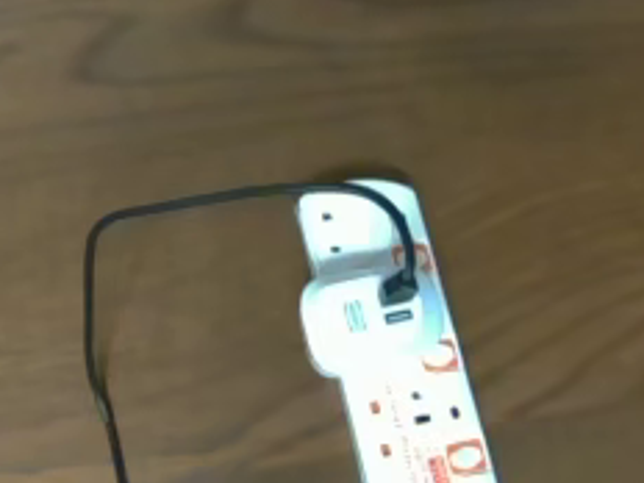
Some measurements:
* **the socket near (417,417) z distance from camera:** 0.477 meters.
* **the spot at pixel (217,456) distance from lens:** 0.487 meters.
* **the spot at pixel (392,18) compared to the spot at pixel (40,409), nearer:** The spot at pixel (40,409).
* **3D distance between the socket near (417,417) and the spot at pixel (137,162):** 0.218 meters.
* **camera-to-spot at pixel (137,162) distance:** 0.533 meters.
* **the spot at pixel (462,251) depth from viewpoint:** 0.533 meters.
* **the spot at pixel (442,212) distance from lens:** 0.538 meters.
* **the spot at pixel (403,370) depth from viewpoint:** 0.483 meters.
